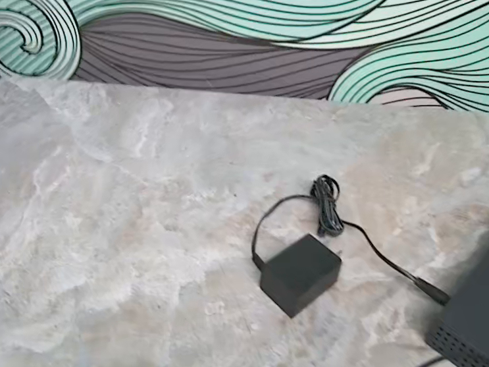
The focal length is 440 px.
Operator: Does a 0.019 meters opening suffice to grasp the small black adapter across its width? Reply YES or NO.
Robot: NO.
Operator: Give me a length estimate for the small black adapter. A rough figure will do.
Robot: 0.05 meters.
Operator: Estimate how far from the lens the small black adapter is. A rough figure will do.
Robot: 0.31 meters.
